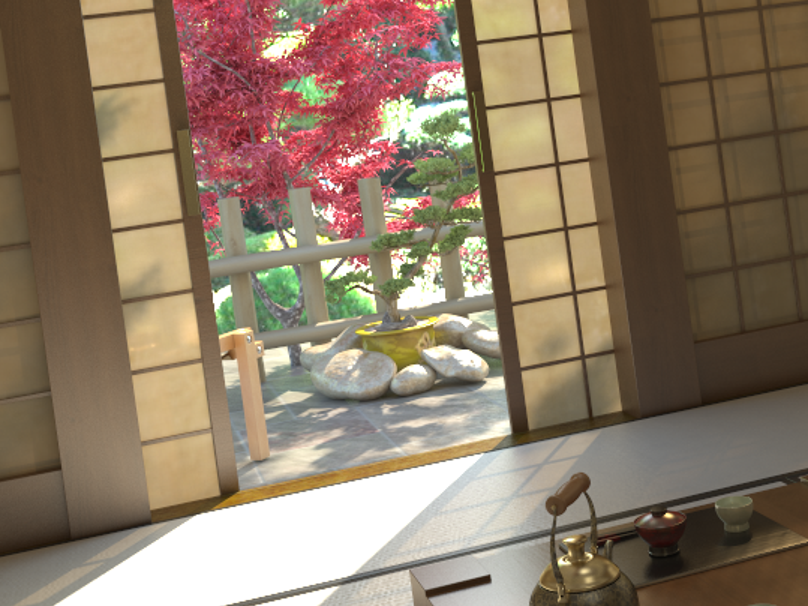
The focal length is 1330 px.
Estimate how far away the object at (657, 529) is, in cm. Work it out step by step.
Opposite edges: (634, 525), (685, 525)
Physical span: about 9.8 cm
Span in pixels = 685 - 634 = 51 px
Depth = focal length * physical span / span in pixels = 1330 * 9.8 / 51 = 255.6 cm
